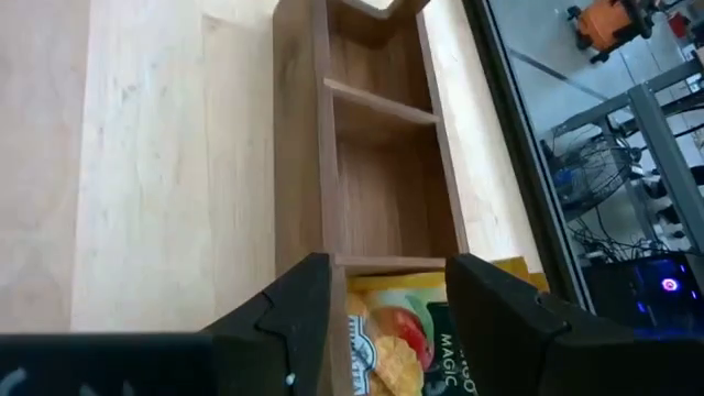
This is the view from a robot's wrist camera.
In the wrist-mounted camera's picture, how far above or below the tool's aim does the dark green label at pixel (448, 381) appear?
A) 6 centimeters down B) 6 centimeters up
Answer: A)
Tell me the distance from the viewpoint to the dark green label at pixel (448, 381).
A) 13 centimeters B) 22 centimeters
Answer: A)
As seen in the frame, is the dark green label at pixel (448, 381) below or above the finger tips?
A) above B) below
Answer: B)
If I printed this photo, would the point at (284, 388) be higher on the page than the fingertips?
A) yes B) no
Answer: B)
